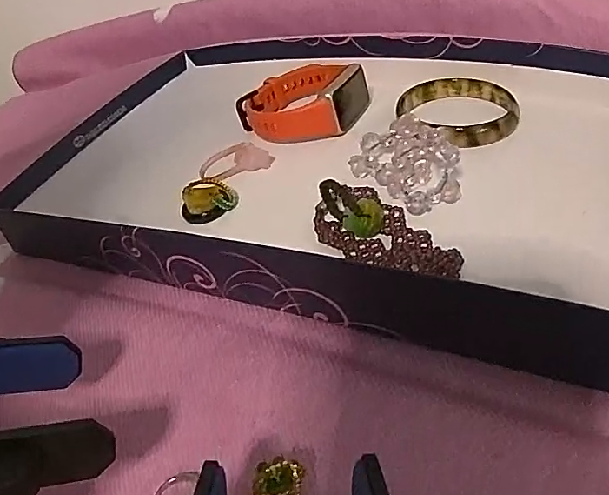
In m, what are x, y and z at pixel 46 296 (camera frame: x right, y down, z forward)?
(-0.118, 0.019, 0.224)

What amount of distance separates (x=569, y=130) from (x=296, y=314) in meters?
0.16

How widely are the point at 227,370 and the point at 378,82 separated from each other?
19.7cm

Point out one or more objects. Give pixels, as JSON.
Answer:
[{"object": "small clear ring", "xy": [172, 491]}]

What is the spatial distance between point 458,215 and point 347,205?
0.142 ft

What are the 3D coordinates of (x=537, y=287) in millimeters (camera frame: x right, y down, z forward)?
(78, 11, 166)

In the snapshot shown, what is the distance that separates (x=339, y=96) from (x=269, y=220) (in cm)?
7.8

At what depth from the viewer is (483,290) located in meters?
0.13

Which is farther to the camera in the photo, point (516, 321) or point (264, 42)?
point (264, 42)

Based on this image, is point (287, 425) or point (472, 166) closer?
point (287, 425)

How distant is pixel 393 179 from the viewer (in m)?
0.22

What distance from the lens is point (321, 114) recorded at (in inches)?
10.04

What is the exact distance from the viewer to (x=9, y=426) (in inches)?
6.64

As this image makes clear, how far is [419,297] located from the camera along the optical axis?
14.3cm

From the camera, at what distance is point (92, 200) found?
275 millimetres

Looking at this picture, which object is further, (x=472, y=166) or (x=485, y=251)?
(x=472, y=166)

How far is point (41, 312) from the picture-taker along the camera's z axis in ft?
0.71

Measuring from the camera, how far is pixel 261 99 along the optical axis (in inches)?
11.44
